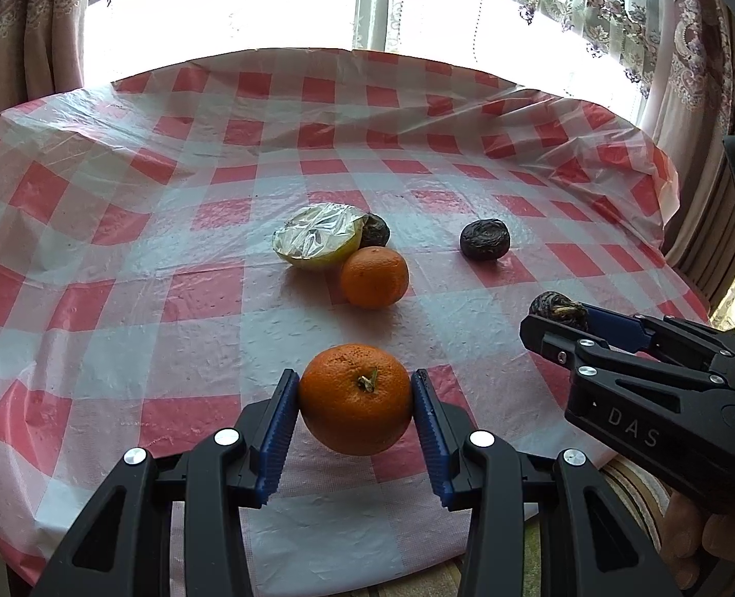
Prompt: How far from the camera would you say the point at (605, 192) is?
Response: 390 millimetres.

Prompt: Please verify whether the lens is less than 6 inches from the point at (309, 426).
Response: Yes.

